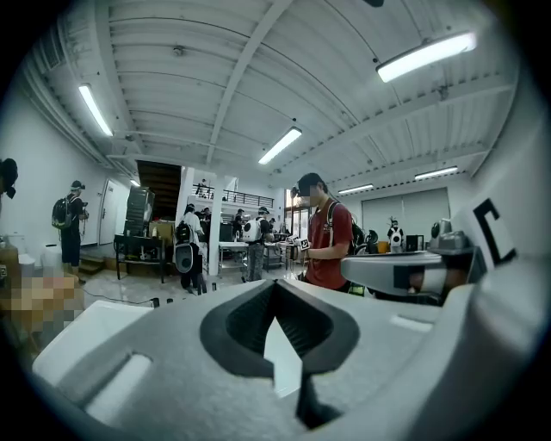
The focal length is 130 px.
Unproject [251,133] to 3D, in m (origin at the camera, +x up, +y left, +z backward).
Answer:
(1.574, 0.439, -2.157)

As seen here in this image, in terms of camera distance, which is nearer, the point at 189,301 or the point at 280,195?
the point at 189,301

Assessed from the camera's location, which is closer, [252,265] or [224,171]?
[252,265]

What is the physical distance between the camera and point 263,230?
8.201 ft

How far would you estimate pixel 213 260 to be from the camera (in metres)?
2.818

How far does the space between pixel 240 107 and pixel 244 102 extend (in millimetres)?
118

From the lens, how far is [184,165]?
2.689 metres

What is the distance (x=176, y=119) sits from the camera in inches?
61.77

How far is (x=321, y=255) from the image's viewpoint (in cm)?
77.8

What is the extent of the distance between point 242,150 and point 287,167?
4.176ft

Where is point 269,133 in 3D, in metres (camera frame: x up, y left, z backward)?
(1.574, 0.104, -2.202)

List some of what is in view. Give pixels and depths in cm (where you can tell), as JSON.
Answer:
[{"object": "white bathtub", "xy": [87, 324]}, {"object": "backpack", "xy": [60, 213]}, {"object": "red shirt", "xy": [325, 271], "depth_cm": 78.8}]

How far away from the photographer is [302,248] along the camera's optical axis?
0.835 metres

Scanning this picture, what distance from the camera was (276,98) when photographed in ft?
4.769

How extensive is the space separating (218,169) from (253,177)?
1040mm

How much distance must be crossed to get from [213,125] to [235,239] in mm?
2764

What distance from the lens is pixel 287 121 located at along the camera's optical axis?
1880 millimetres

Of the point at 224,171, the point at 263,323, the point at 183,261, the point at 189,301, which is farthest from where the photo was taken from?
the point at 224,171
